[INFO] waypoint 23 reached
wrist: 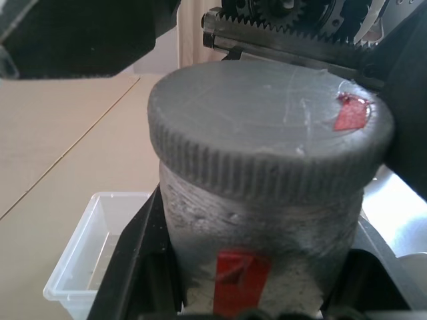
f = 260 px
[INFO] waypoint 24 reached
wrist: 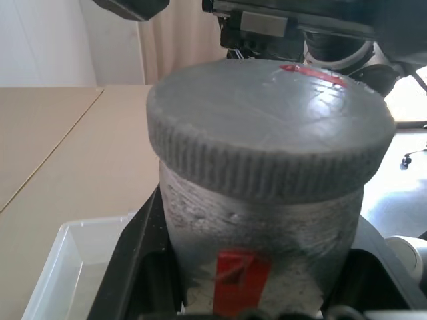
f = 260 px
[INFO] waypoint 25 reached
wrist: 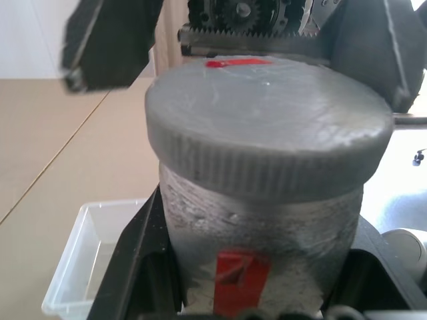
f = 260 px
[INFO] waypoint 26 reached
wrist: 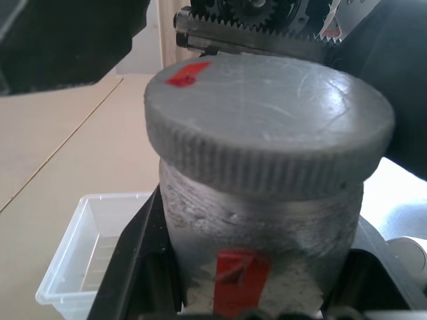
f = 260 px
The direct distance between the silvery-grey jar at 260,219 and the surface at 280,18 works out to 0.079 meters.
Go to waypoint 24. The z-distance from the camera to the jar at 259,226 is 0.054 meters.
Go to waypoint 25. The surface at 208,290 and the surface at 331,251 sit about 0.030 meters from each other.
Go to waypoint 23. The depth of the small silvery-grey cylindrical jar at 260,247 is 0.056 meters.
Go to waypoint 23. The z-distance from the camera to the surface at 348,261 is 0.063 meters.
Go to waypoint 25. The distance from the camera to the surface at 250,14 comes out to 0.097 meters.
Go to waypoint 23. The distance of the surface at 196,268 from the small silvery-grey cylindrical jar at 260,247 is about 0.016 meters.
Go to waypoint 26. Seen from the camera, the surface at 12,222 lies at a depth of 0.277 meters.
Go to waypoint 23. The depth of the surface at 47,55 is 0.065 meters.
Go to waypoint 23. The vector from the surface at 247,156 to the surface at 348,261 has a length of 0.039 meters.
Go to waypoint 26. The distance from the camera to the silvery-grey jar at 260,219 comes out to 0.054 meters.
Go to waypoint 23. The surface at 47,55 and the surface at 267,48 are 0.072 meters apart.
